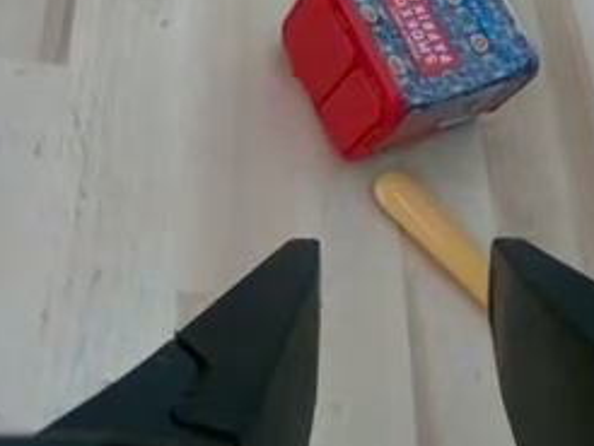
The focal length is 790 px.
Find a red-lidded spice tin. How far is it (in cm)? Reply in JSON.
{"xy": [404, 54], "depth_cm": 29.2}
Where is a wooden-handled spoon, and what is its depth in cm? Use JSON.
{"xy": [435, 235], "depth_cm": 30.9}
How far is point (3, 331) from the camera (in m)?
0.24
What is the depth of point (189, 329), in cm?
7.6
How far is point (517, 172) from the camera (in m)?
0.35
